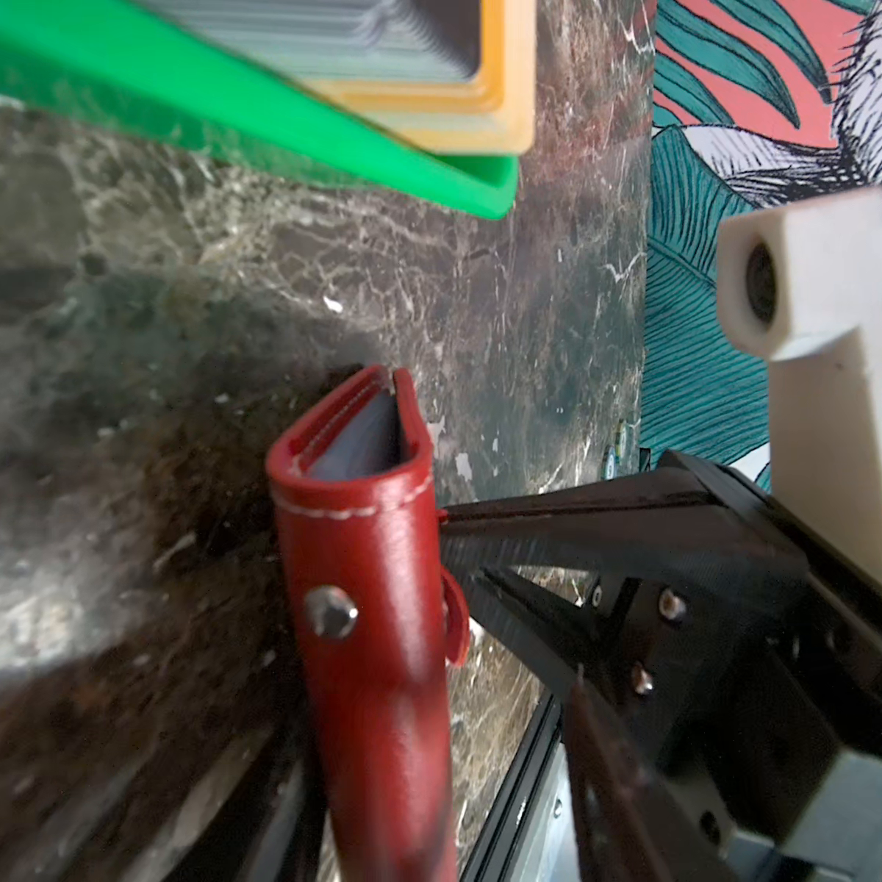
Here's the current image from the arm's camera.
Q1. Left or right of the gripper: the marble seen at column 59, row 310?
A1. Left.

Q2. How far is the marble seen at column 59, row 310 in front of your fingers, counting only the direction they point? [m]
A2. About 0.006 m.

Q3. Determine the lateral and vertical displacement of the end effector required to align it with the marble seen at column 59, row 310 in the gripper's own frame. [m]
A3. 0.051 m left and 0.071 m up.

